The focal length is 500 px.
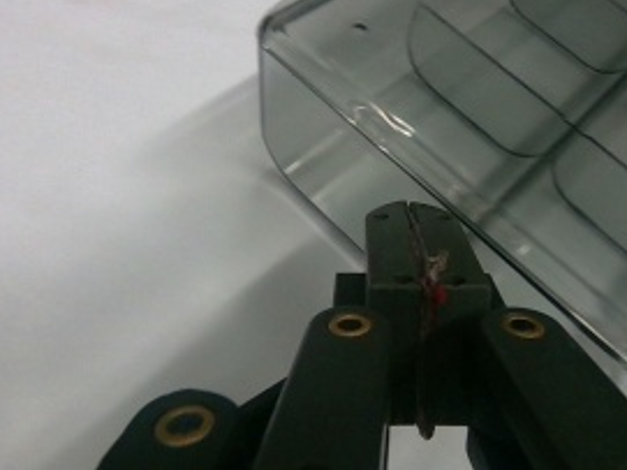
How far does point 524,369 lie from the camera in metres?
0.062

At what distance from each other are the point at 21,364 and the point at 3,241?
0.107 ft

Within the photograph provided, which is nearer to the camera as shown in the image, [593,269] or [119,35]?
[593,269]

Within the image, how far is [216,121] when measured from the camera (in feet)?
0.509

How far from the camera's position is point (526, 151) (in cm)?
16.8

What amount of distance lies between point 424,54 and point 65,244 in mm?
135

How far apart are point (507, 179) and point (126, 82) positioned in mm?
124

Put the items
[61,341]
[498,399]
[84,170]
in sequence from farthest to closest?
[84,170] > [61,341] > [498,399]

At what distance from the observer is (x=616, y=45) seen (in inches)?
7.83

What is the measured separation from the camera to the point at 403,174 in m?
0.155

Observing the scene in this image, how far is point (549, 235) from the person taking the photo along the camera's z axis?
0.151 metres

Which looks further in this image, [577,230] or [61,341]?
[577,230]

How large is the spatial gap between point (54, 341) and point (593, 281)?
14.5 centimetres

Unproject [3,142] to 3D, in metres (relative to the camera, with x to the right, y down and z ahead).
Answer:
(-0.085, -0.025, 0.146)

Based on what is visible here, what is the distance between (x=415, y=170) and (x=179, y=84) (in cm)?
7.8

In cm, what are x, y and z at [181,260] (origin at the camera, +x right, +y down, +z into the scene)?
(-3.4, 0.7, 13.4)

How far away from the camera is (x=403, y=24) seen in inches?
7.39

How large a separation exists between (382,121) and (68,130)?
94 mm

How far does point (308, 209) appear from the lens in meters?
0.145

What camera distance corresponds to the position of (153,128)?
152mm

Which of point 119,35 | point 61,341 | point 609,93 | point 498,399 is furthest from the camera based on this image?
point 609,93

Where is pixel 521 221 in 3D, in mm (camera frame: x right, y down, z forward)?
(66, -4, 152)

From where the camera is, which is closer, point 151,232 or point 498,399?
point 498,399
